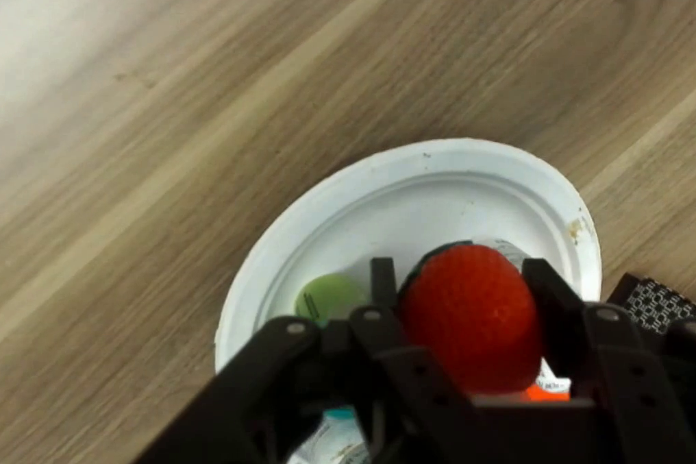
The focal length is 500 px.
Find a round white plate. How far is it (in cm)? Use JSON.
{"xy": [438, 192], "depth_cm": 25.6}
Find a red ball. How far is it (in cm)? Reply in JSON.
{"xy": [468, 308], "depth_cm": 13.8}
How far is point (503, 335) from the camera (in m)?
0.135
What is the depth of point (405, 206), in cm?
25.6
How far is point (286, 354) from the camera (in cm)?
10.8
